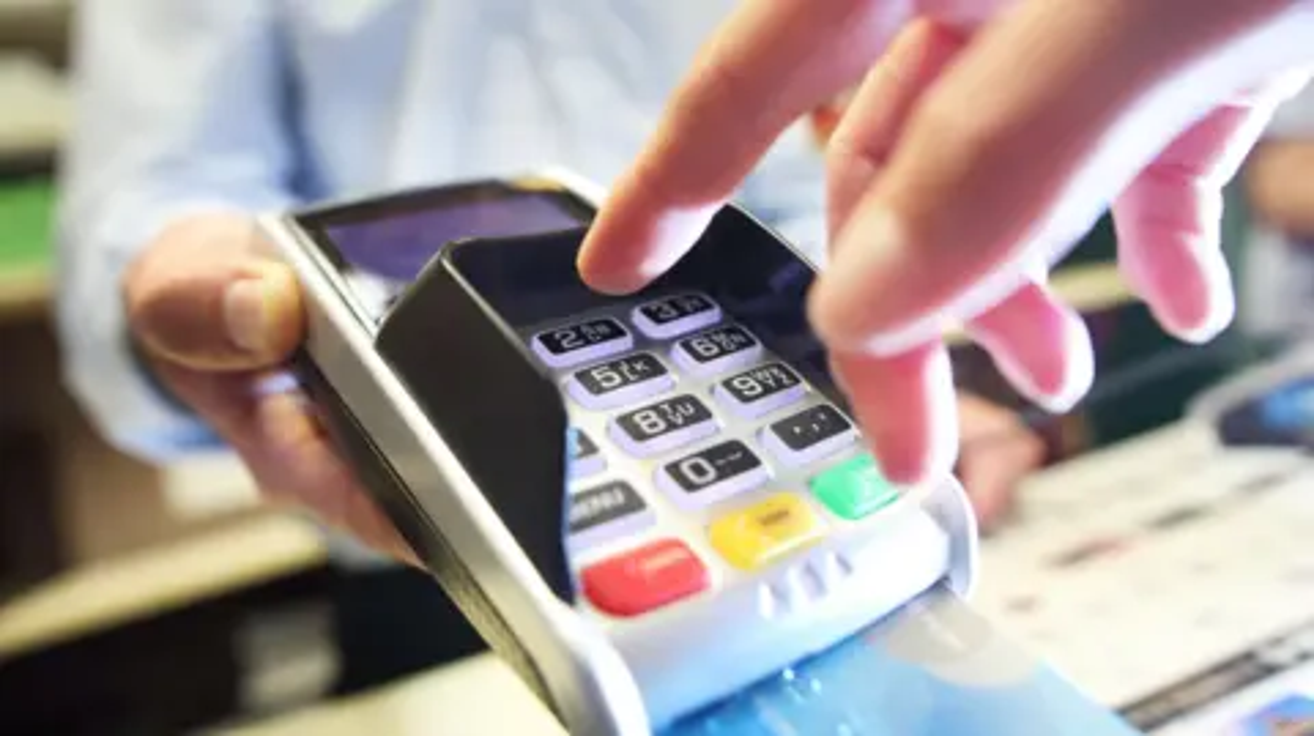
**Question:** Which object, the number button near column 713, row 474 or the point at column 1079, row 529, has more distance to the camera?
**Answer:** point at column 1079, row 529

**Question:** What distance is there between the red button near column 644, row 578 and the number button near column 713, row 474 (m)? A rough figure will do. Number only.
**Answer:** 0.03

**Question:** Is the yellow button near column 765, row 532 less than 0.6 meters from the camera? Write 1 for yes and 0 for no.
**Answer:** 1

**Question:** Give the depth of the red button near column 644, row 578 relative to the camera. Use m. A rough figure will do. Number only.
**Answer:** 0.34

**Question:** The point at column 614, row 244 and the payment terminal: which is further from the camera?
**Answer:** payment terminal

